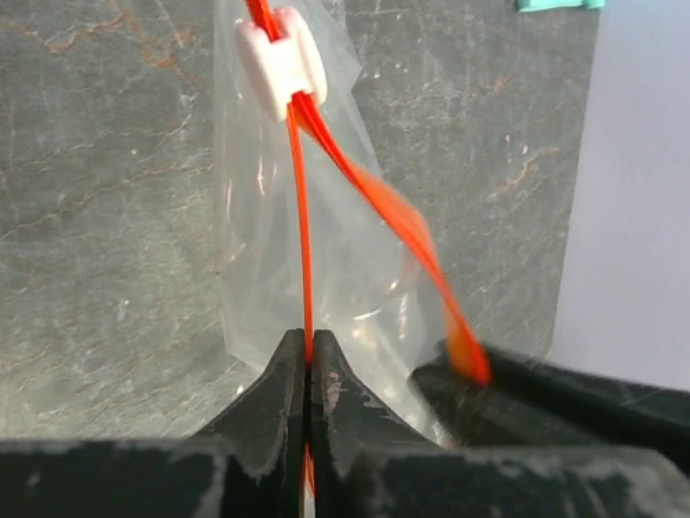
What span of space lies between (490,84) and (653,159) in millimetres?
328

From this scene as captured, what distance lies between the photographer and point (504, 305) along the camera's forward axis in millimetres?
602

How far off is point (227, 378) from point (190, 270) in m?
0.070

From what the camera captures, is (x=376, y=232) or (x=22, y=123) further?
(x=376, y=232)

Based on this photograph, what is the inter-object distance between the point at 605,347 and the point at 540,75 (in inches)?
14.76

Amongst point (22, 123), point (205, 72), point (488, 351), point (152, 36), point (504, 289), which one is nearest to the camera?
point (488, 351)

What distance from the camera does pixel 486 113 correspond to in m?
0.508

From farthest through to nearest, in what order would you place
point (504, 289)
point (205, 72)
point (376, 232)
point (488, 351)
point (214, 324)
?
point (504, 289) → point (376, 232) → point (214, 324) → point (205, 72) → point (488, 351)

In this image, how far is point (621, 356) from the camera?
0.722 metres

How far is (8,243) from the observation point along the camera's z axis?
20.6cm

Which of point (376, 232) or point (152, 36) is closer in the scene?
point (152, 36)

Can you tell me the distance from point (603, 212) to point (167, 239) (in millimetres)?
644

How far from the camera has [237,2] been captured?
0.276 metres

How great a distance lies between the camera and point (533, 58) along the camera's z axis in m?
0.571

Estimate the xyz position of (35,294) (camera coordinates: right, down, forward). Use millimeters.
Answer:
(-130, 15, 217)

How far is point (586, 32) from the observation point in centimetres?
68.1

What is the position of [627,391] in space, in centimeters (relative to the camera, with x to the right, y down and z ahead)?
(8.2, 3.9, 15.8)

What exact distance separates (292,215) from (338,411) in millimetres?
244

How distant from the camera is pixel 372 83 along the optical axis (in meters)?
0.371

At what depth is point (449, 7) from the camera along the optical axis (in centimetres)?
43.3

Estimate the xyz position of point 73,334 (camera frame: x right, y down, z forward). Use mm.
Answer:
(-121, 33, 231)

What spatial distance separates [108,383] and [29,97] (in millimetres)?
130

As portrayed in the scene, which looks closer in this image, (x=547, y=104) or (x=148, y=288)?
(x=148, y=288)
